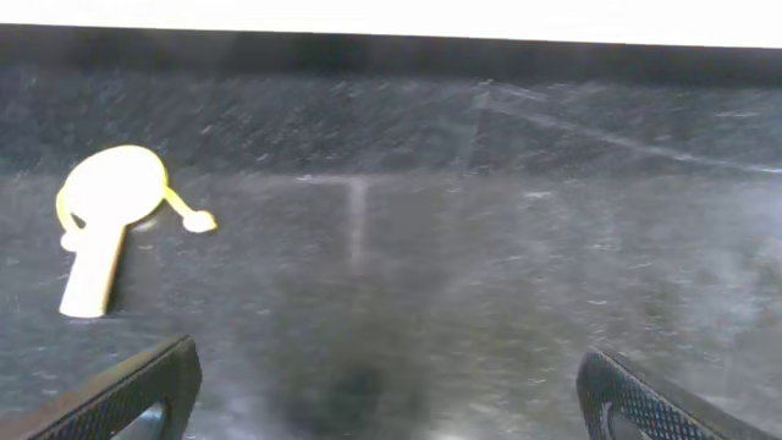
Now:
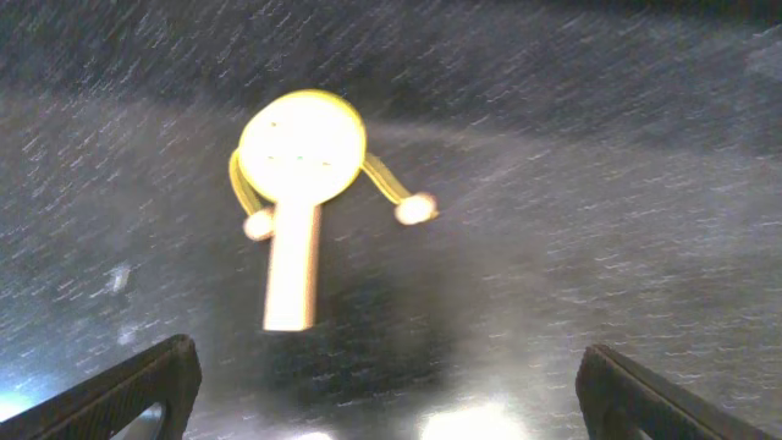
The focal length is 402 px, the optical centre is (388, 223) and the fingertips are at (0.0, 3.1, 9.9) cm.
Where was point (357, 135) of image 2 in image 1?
[159, 171]
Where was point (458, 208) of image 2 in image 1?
[240, 220]
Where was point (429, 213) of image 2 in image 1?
[211, 224]
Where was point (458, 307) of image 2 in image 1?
[232, 292]
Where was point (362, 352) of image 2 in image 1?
[152, 332]
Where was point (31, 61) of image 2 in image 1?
out of view
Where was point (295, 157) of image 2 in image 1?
[108, 188]
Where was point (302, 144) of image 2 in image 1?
[111, 179]
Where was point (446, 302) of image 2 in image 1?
[223, 289]
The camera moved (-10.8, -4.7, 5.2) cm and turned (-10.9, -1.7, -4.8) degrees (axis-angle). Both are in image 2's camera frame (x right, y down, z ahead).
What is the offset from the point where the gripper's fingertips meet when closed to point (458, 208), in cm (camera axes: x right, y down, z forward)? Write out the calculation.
Same point in image 1: (240, 220)
Lens distortion: small
Corrected for the turn = (240, 220) rotated by (10.9, 1.7, 4.8) degrees = (254, 131)
Shift in x = 254 - 458 = -204 px
Pixels from centre = 254 - 388 = -134 px
Depth = (focal length * move right - pixels from centre * move ahead) / shift = (402 * (-10.8) - (-134) * 5.2) / (-204) = (-4341.6 - (-696.8)) / (-204) = -3644.8 / (-204) = 17.9 cm
Right of the camera = (x - centre x) * depth / focal length = (458 - 388) * 17.9 / 402 = 3.1 cm
Down from the camera = (y - centre y) * depth / focal length = (208 - 223) * 17.9 / 402 = -0.7 cm
Offset = (right, down, depth) - fingertips = (3.1, -0.7, 17.9) - (0.0, 3.1, 9.9) = (3.1, -3.8, 8.0) cm
Between the fingers? no
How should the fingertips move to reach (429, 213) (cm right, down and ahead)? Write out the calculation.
Same point in image 1: (211, 224)
Lens distortion: small
Corrected for the turn = (211, 224) rotated by (10.9, 1.7, 4.8) degrees = (225, 133)
Shift in x = 225 - 429 = -204 px
Pixels from centre = 225 - 388 = -163 px
Depth = (focal length * move right - pixels from centre * move ahead) / shift = (402 * (-10.8) - (-163) * 5.2) / (-204) = (-4341.6 - (-847.6)) / (-204) = -3494 / (-204) = 17.1 cm
Right of the camera = (x - centre x) * depth / focal length = (429 - 388) * 17.1 / 402 = 1.7 cm
Down from the camera = (y - centre y) * depth / focal length = (213 - 223) * 17.1 / 402 = -0.4 cm
Offset = (right, down, depth) - fingertips = (1.7, -0.4, 17.1) - (0.0, 3.1, 9.9) = (1.7, -3.5, 7.2) cm
Between the fingers? no
